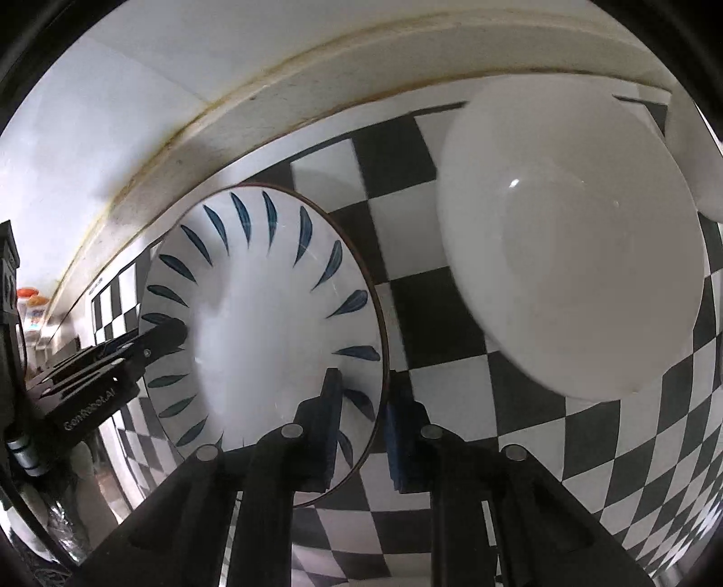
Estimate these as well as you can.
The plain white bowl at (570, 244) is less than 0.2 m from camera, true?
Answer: Yep
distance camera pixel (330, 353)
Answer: 0.124 m
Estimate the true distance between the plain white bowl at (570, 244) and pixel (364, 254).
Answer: 0.098 m
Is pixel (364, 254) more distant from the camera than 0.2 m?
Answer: Nope
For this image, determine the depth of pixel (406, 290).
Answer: 0.123 m
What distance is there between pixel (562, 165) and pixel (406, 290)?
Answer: 0.103 m
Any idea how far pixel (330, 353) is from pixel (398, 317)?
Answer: 0.034 m
